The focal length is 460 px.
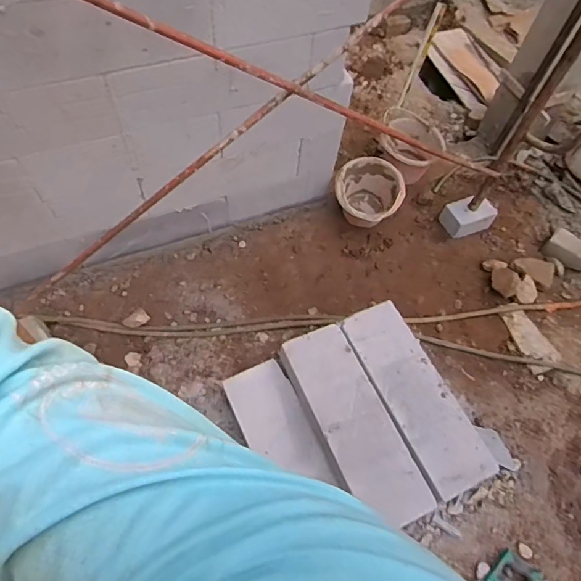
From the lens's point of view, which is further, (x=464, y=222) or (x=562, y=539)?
(x=464, y=222)

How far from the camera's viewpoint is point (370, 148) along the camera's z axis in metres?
2.329

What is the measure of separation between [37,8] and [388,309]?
122.1 centimetres

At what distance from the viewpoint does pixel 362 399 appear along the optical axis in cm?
136.5

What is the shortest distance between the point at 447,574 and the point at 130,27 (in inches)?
51.33

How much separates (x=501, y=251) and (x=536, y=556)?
46.30 inches

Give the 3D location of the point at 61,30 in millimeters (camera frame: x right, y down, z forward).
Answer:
(-535, -608, 1086)

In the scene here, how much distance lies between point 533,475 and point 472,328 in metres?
0.545

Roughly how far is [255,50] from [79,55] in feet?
1.498

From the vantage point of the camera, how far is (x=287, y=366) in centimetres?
145.4

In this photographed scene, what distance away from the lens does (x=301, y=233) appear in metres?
2.010

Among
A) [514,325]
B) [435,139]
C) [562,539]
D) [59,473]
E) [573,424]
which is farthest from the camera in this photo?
[435,139]

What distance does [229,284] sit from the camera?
1839 mm

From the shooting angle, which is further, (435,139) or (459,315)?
(435,139)

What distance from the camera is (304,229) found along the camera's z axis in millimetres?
2019

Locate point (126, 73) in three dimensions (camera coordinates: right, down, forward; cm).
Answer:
(-43.2, -57.2, 122.6)

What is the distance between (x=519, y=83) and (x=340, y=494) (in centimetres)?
234.0

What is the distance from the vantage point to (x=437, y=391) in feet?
4.581

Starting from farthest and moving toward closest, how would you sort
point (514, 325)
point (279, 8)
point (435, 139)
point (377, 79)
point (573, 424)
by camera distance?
point (377, 79) → point (435, 139) → point (514, 325) → point (573, 424) → point (279, 8)

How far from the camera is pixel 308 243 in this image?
1984mm

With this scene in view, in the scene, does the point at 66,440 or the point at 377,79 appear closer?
the point at 66,440

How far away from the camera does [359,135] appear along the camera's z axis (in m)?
2.330

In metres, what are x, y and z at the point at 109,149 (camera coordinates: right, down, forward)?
(-0.544, -0.424, 1.396)
